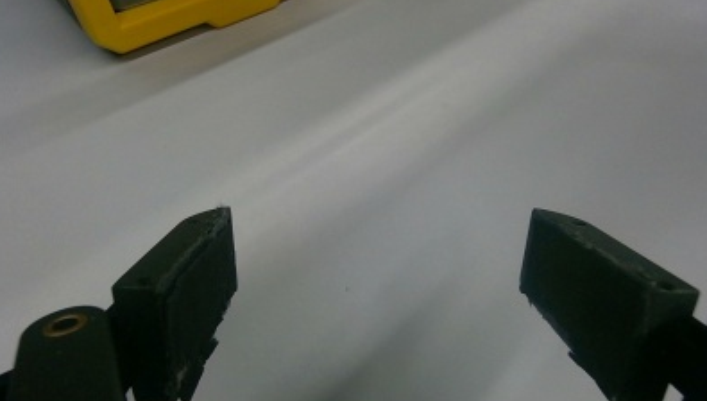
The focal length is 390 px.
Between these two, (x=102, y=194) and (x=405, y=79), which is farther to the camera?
(x=405, y=79)

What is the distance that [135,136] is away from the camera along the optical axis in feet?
0.716

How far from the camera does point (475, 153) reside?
9.07 inches

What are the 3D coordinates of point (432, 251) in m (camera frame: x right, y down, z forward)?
(0.038, 0.025, 0.191)

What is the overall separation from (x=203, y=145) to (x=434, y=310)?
0.498 feet

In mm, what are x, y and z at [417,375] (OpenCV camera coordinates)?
(26, 71, 158)

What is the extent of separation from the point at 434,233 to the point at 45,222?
190mm

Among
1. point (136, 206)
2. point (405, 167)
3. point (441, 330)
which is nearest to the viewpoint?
point (441, 330)

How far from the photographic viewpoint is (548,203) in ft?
0.699

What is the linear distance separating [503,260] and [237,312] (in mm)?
128

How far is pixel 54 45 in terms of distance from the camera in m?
0.258

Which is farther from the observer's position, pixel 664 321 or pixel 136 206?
pixel 136 206

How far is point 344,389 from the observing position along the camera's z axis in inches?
6.01

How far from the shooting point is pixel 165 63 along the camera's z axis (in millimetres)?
256

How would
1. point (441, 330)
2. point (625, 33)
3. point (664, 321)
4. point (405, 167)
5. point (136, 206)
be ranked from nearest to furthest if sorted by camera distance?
point (664, 321) < point (441, 330) < point (136, 206) < point (405, 167) < point (625, 33)

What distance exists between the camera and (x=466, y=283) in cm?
18.3

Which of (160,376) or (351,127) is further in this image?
(351,127)

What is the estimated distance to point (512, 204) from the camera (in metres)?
0.210

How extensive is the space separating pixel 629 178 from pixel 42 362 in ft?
0.889

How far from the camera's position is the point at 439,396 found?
15.4cm

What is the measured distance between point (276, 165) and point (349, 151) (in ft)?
0.139

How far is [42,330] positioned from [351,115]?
20.0 centimetres

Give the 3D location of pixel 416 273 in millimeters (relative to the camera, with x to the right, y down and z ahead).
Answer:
(30, 34, 184)
